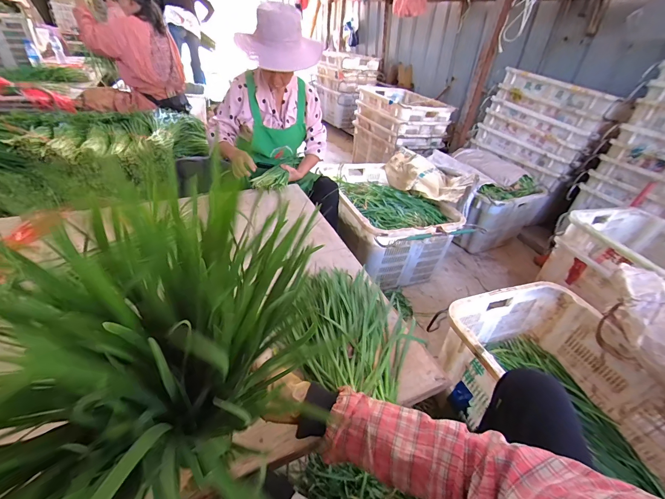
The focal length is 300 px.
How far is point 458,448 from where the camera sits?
13.11 inches

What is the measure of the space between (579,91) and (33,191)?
8.220ft

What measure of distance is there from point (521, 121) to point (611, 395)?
4.567 ft

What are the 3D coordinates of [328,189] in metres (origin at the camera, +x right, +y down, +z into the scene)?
(-0.019, -0.256, 1.289)

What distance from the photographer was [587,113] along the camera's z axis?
4.678 feet

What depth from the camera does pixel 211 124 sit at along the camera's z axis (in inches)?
48.59

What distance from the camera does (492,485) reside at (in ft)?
0.971

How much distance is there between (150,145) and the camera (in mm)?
1313

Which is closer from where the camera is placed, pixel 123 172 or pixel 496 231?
pixel 123 172

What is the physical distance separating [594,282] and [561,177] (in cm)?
74.3

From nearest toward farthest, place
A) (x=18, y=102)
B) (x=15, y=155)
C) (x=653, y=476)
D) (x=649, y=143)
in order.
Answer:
(x=653, y=476)
(x=15, y=155)
(x=649, y=143)
(x=18, y=102)

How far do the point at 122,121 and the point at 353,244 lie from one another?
121.7 centimetres

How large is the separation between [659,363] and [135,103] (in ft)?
8.248

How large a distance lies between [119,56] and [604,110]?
8.146 feet

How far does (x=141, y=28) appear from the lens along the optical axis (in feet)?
5.541

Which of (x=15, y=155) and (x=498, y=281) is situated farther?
(x=498, y=281)

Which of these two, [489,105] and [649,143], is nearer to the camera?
[649,143]

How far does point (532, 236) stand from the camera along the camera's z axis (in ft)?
5.627

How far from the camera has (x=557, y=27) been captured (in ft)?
5.836

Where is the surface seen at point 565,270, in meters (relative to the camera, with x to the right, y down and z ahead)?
(0.936, 0.083, 1.213)

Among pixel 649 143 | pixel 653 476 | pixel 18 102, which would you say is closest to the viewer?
pixel 653 476

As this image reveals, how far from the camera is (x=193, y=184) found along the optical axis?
4.155 feet

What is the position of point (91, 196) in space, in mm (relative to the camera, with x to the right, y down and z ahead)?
(-1055, -231, 1324)
